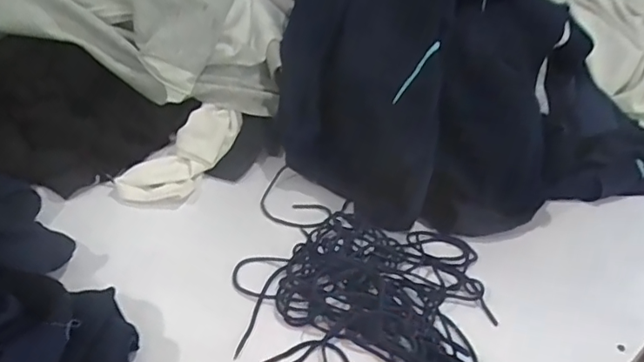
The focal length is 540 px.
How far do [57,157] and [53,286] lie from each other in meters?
0.321

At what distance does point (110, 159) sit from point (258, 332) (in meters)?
0.367

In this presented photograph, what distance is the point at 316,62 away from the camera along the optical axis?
0.900 metres

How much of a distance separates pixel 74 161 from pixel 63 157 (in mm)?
20

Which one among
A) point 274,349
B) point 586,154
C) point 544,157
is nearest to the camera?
point 274,349

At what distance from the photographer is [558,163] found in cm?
81.5

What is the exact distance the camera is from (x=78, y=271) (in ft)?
2.099

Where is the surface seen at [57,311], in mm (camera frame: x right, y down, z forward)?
(-253, 125, 512)

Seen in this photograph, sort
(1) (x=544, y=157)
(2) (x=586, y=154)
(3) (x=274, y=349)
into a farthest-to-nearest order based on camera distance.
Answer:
(2) (x=586, y=154) → (1) (x=544, y=157) → (3) (x=274, y=349)

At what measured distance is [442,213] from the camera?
2.732ft

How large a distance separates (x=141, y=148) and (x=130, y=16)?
20.4cm

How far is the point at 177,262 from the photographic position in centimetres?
68.6

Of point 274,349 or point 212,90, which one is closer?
point 274,349

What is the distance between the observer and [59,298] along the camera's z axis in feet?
1.698

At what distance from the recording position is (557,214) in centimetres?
83.6

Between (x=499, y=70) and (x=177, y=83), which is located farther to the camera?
(x=499, y=70)

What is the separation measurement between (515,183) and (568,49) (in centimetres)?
32.4

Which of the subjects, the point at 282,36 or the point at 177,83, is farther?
the point at 282,36

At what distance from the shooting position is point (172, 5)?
0.834 metres

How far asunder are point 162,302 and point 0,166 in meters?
0.361

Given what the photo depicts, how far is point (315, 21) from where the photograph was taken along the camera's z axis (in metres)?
0.947

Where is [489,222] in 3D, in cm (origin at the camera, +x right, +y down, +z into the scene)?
(25.9, 6.4, 82.7)

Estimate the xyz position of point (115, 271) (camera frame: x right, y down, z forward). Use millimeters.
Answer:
(-251, 111, 651)
